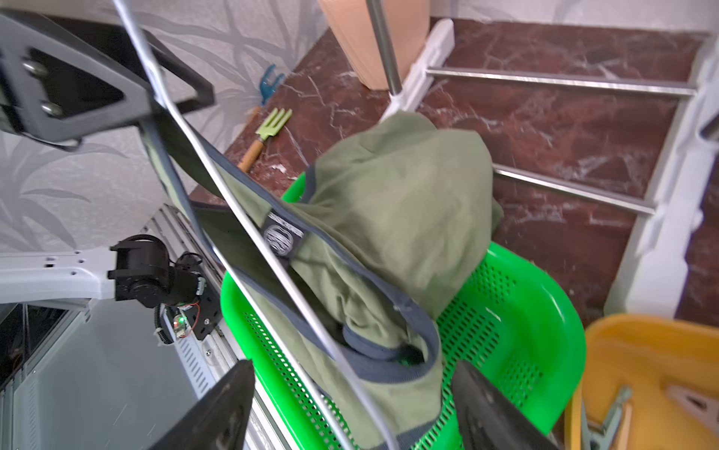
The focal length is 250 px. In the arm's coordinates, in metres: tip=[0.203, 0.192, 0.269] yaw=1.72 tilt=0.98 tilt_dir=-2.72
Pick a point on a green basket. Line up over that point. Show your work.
Green basket: pixel (510, 324)
Going straight down, the gripper lands at: (410, 366)
Offset right in the picture ≈ 0.093 m
Offset up in the picture ≈ 0.040 m
Picture right, in the arm's axes = (cos(yaw), sin(yaw)) = (cos(1.72), sin(1.72)) = (-0.149, 0.989)
Picture up, in the arm's axes = (-sin(yaw), cos(yaw)) = (-0.989, -0.149)
Move = offset right * picture right + offset up * picture up = 0.093 * (-0.149, 0.989) + 0.040 * (-0.989, -0.149) = (-0.053, 0.086) m
New position = tip + move = (0.203, 0.192) + (-0.053, 0.086) = (0.150, 0.278) m
Distance to move = sqrt((-0.053)^2 + 0.086^2) = 0.101 m
Already lined up (within 0.02 m)? 0.101 >= 0.02, so no
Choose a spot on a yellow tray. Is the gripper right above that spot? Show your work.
Yellow tray: pixel (648, 353)
Going straight down, the gripper lands at: (410, 366)
Offset right in the picture ≈ 0.204 m
Offset up in the picture ≈ 0.011 m
Picture right, in the arm's axes = (cos(yaw), sin(yaw)) = (cos(1.72), sin(1.72)) = (-0.149, 0.989)
Picture up, in the arm's axes = (-sin(yaw), cos(yaw)) = (-0.989, -0.149)
Move = offset right * picture right + offset up * picture up = 0.204 * (-0.149, 0.989) + 0.011 * (-0.989, -0.149) = (-0.041, 0.200) m
New position = tip + move = (0.203, 0.192) + (-0.041, 0.200) = (0.162, 0.392) m
Distance to move = sqrt((-0.041)^2 + 0.200^2) = 0.204 m
Lined up (within 0.02 m)? 0.204 >= 0.02, so no
